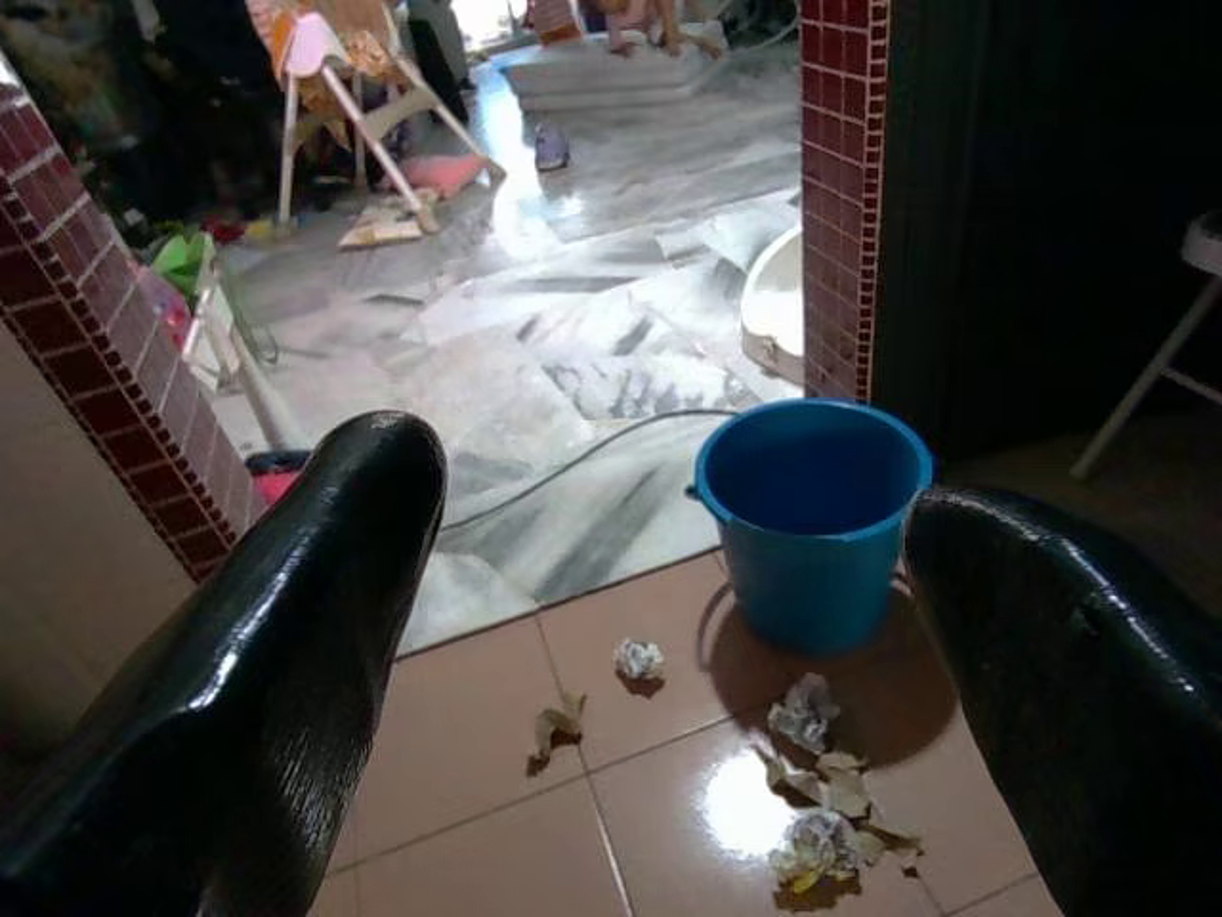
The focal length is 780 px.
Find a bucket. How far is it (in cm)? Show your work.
Location: (842, 453)
Edge pixels: (758, 632), (837, 401)
Size in the image = √((837 - 758)² + (632 - 401)²) = 244 px
Physical size ≈ 32.3 cm
Depth = focal length × physical size / size in the image = 780 × 32.3 / 244 = 103.3 cm
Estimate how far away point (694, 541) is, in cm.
120.5
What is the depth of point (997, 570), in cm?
8.2
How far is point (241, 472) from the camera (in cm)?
103.9
